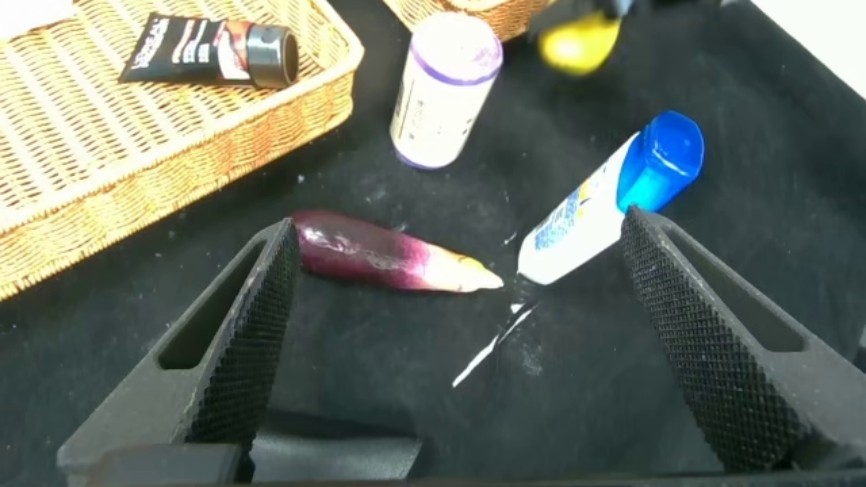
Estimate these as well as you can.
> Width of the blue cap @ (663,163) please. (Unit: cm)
Approx. 3.7cm
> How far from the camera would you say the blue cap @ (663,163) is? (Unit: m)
Approx. 0.225m
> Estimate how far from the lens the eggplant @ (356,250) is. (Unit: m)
Approx. 0.302m
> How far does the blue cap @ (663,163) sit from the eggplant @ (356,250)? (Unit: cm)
Approx. 19.3cm
